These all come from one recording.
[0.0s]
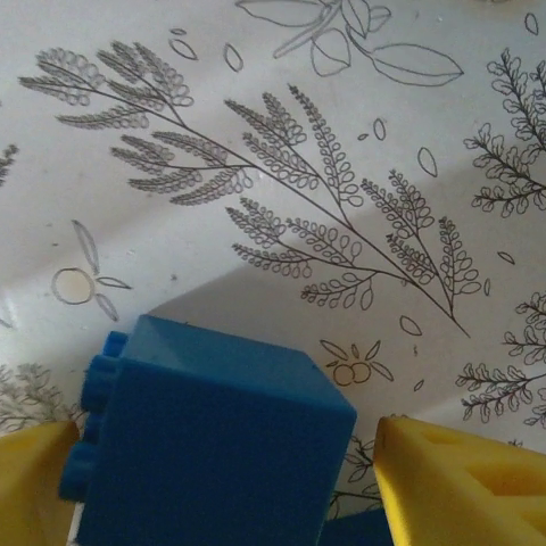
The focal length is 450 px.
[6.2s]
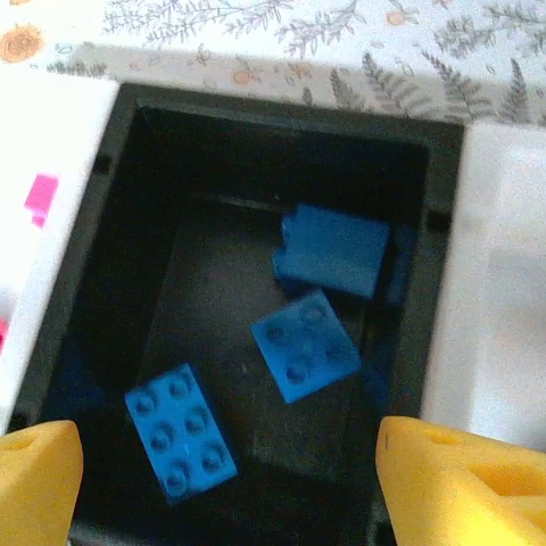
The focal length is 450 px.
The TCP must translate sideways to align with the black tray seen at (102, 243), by 43 mm left.
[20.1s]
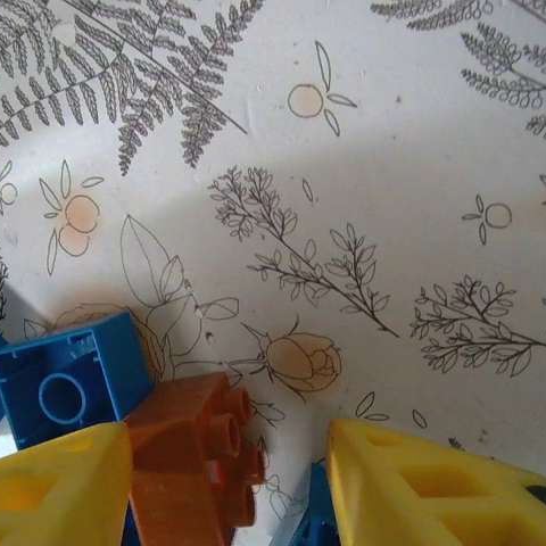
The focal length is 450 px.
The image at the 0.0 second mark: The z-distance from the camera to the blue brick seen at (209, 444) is 71 mm.
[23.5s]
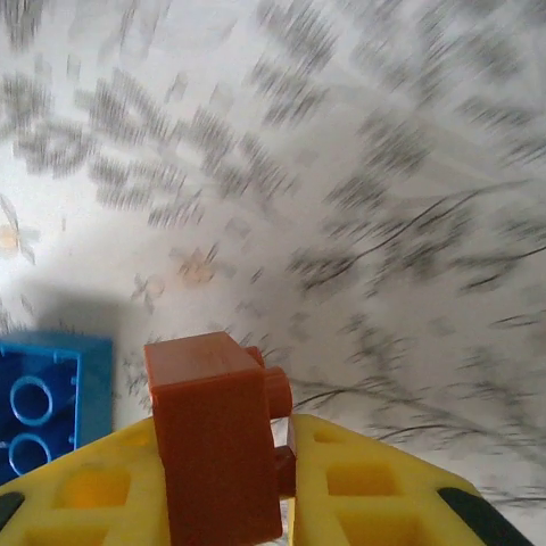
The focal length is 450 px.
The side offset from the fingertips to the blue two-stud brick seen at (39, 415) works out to 52 mm left.
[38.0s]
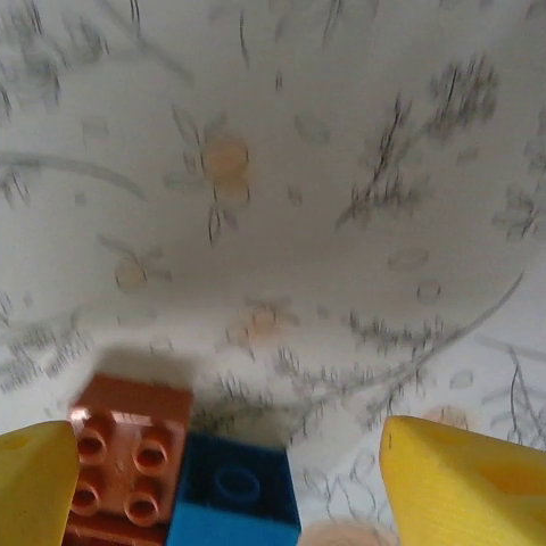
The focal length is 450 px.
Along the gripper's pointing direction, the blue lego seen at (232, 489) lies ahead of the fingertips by 14 mm.
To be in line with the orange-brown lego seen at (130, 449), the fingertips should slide 26 mm left.
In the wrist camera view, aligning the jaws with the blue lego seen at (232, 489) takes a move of 1 mm right and 31 mm down.
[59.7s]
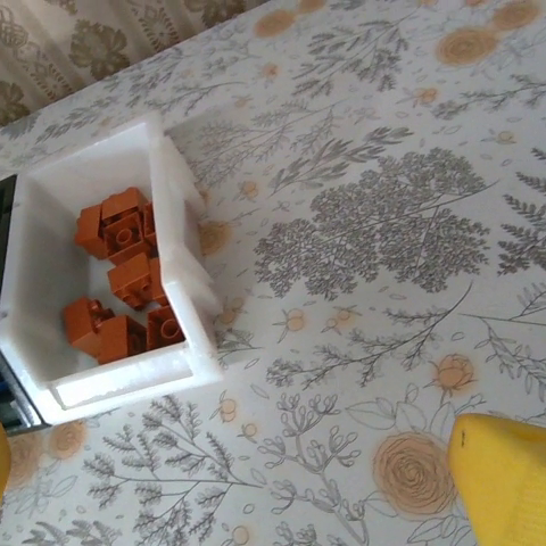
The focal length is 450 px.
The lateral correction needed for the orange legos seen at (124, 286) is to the left.
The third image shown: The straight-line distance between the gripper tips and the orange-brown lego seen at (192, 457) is 9 mm.
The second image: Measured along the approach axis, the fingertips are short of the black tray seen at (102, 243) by 77 mm.
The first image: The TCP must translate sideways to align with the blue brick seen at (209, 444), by 4 mm left.
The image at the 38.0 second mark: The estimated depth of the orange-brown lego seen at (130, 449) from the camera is 119 mm.
